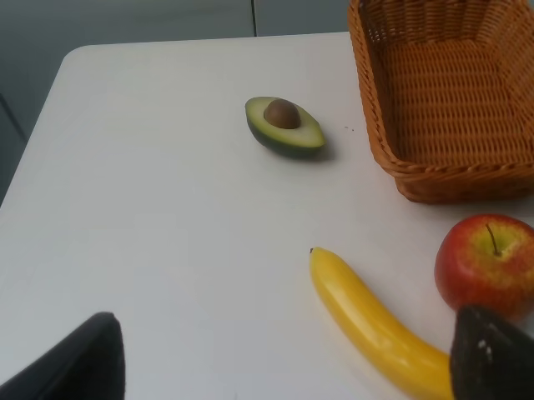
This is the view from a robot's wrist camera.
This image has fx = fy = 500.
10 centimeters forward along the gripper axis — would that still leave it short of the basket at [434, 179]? yes
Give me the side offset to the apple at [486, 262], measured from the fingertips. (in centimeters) 14.8 centimeters to the right
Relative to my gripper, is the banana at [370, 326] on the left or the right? right
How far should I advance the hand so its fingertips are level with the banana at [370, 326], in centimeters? 19.7 centimeters
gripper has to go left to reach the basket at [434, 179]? no
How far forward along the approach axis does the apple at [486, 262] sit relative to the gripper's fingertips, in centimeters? 21.0 centimeters
